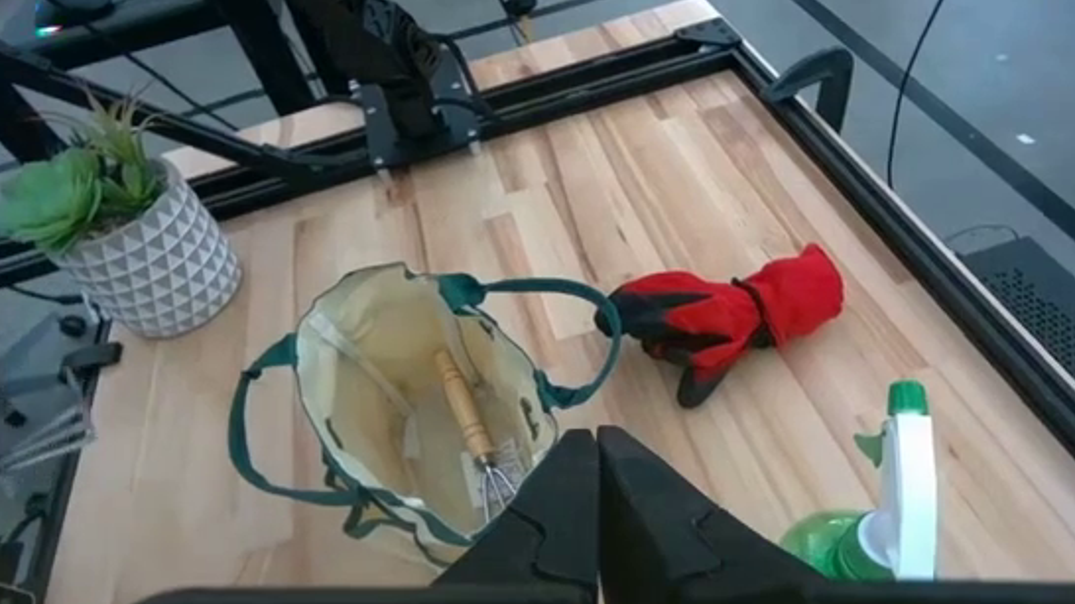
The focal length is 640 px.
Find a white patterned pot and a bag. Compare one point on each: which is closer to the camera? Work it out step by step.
White patterned pot: at (156, 270), depth ≈ 56.2 cm
Bag: at (392, 315), depth ≈ 44.8 cm
Compare the depths: 44.8 < 56.2
Closer: bag
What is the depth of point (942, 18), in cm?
217.3
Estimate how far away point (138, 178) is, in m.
0.549
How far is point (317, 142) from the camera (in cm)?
75.5
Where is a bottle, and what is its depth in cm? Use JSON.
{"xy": [875, 545], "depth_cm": 28.5}
